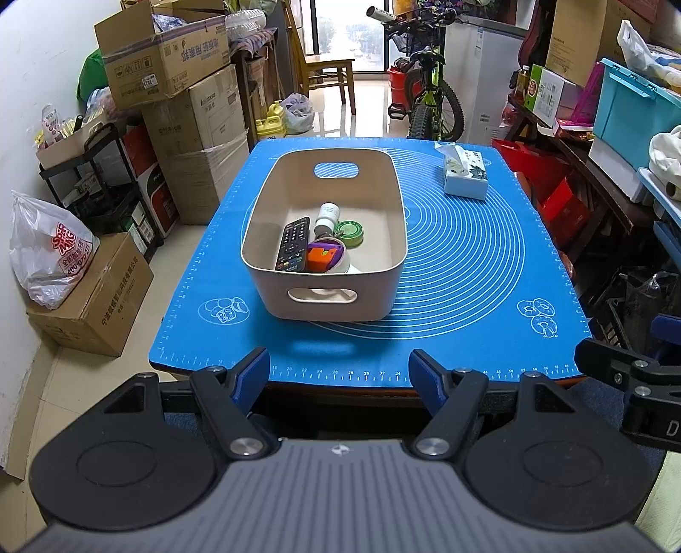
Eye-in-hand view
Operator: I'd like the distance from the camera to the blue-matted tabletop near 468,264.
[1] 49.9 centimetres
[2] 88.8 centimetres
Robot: 1
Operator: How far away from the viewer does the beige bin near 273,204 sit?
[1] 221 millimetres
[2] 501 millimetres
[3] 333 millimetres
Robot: 2
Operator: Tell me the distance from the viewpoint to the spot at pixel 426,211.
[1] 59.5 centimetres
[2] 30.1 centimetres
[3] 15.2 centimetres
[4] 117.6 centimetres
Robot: 1
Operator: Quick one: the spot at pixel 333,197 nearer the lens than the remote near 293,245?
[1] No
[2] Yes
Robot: 1
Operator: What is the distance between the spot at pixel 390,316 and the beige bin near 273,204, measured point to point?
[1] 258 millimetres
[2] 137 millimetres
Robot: 1
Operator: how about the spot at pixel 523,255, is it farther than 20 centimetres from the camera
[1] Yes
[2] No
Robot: 1
